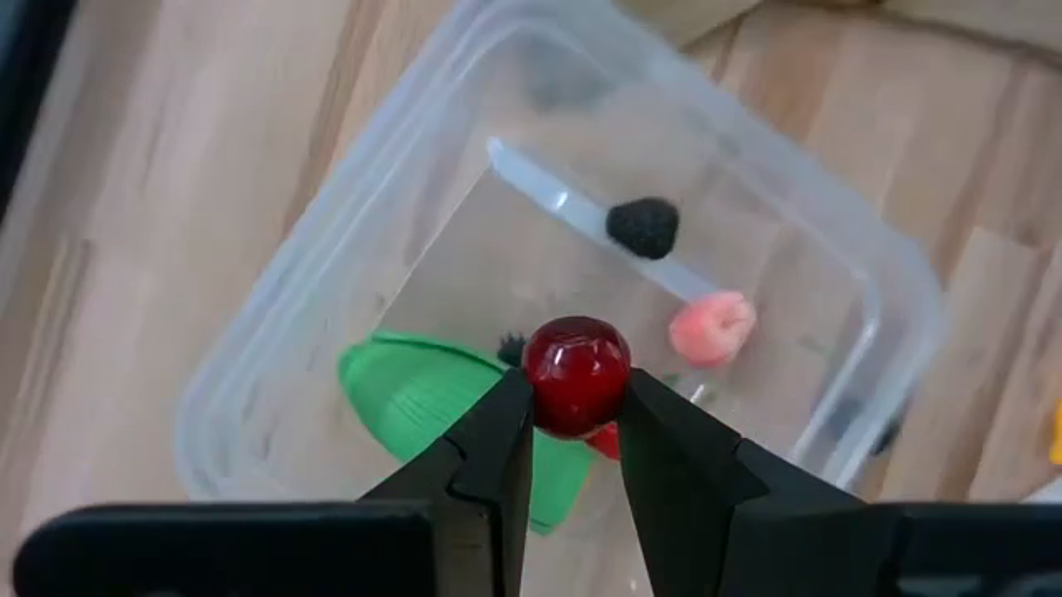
### Does `assert z(the tupperware) >= z(the red cherry @ x=576, y=354)` pass, with z the distance along the camera's optical axis?
(A) no
(B) yes
(B) yes

### Suppose the red cherry @ x=576, y=354 were placed in the tupperware's spot. Would it appear larger in the camera image than it does now?
(A) no
(B) yes
(A) no

